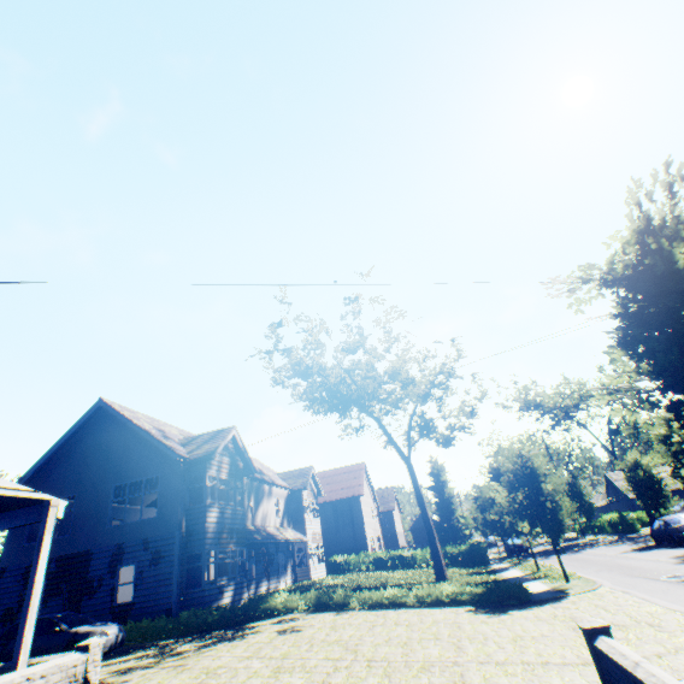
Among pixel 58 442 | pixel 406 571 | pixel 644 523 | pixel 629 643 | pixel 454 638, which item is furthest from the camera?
pixel 644 523

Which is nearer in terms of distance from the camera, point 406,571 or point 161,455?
point 161,455

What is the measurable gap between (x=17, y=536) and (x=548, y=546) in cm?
5013

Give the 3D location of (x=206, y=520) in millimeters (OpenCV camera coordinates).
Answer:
(-6604, 8715, 18986)

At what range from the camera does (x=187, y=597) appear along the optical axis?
58.1 feet

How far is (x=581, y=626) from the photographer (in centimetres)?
726

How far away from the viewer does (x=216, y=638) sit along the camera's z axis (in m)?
13.8

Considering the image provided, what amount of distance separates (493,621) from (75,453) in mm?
22128

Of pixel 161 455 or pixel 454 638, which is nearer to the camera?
pixel 454 638

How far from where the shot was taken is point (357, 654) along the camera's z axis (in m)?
10.1

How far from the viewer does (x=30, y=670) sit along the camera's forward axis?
7.84 m

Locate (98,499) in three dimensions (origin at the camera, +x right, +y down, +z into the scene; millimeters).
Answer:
(-12754, 8231, 20318)

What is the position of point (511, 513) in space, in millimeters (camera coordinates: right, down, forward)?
(8550, 8711, 19876)

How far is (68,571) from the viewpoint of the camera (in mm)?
19019

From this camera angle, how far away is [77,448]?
22013 millimetres

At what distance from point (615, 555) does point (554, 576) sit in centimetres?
853

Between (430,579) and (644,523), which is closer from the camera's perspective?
(430,579)

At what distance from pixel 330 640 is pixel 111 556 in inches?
509

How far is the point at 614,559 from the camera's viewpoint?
2393cm

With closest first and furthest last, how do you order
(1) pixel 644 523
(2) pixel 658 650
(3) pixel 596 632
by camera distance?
1. (3) pixel 596 632
2. (2) pixel 658 650
3. (1) pixel 644 523

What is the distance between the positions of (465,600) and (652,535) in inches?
803

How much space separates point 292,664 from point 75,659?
4.83 m

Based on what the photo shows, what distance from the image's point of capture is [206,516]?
19089 mm
